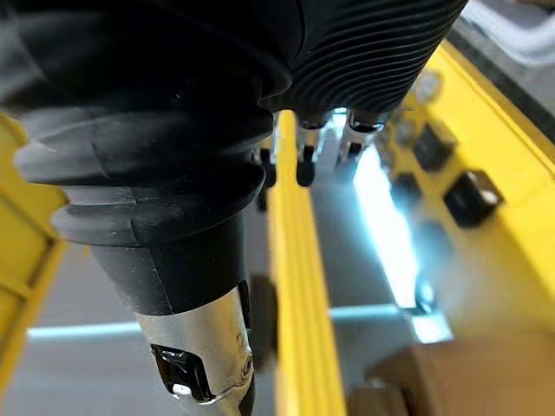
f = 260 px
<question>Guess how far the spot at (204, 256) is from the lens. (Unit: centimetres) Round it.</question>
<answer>7 centimetres</answer>
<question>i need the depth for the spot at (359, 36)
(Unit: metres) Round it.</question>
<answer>0.07 metres</answer>
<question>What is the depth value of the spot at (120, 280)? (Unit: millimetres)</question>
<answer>74 millimetres</answer>
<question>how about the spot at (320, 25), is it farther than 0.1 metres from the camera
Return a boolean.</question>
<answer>false</answer>
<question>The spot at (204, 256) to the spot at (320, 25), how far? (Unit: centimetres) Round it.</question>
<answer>7 centimetres</answer>
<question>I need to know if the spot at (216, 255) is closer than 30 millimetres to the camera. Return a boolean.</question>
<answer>false</answer>
